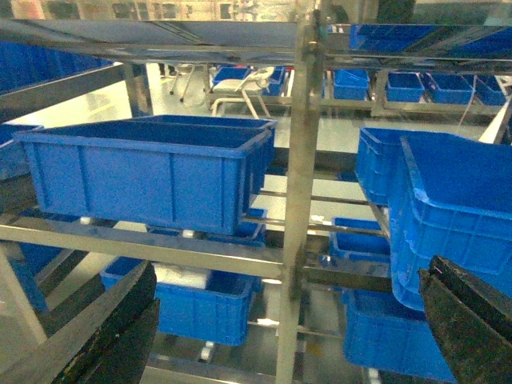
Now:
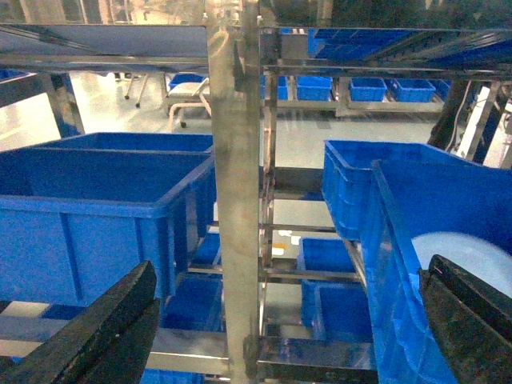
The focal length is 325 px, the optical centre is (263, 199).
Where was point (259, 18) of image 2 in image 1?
[327, 16]
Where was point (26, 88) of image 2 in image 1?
[112, 76]
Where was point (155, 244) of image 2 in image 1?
[233, 179]
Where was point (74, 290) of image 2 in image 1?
[171, 212]
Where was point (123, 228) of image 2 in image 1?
[212, 165]
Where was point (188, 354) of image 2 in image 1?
[253, 259]
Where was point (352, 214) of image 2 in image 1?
[381, 182]
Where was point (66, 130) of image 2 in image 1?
[138, 112]
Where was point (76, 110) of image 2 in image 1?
[149, 94]
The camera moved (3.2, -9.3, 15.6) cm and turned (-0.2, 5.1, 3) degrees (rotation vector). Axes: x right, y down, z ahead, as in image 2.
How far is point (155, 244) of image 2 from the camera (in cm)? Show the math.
Match in image 1: (233, 179)
Lens distortion: small
With the camera's turn undone = (233, 179) rotated by (0.2, -5.1, -3) degrees = (202, 180)
Shift in y = 180 − 244 = -64 px
Pixels from centre = 180 − 199 = -19 px
Depth = (focal length × move down − pixels from centre × move ahead) / shift = (325 × (-9.3) − (-19) × 15.6) / (-64) = (-3022.5 − (-296.4)) / (-64) = -2726.1 / (-64) = 42.6 cm
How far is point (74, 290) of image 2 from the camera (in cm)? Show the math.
Match in image 1: (171, 212)
Lens distortion: small
With the camera's turn undone = (171, 212) rotated by (0.2, -5.1, -3) degrees = (140, 217)
Shift in y = 217 − 290 = -73 px
Pixels from centre = 217 − 199 = 18 px
Depth = (focal length × move down − pixels from centre × move ahead) / shift = (325 × (-9.3) − 18 × 15.6) / (-73) = (-3022.5 − 280.8) / (-73) = -3303.3 / (-73) = 45.3 cm
